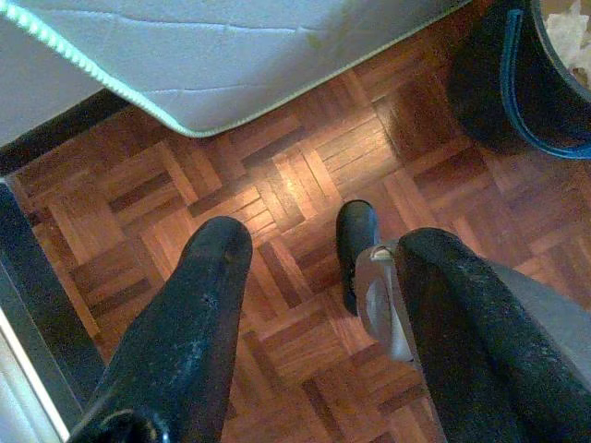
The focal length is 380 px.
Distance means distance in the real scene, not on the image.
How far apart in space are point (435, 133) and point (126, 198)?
553mm

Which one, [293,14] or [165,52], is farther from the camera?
[293,14]

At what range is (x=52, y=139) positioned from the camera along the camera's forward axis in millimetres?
643

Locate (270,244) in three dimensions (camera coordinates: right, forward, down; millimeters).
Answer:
(-49, 654, 37)

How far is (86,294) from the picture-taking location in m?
0.67

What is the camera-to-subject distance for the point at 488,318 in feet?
0.21

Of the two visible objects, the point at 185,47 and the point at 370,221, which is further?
the point at 370,221

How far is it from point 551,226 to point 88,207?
821 mm

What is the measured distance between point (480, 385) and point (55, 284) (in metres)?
0.75

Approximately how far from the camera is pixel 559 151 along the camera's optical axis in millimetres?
454

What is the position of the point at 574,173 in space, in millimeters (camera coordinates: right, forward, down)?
(482, 642, -87)

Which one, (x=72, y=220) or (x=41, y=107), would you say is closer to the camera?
(x=41, y=107)

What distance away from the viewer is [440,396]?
0.255 ft

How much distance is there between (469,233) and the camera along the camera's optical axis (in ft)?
2.13

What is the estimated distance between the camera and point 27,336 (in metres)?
0.57

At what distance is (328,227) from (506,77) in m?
0.35

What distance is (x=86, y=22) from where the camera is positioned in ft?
0.91
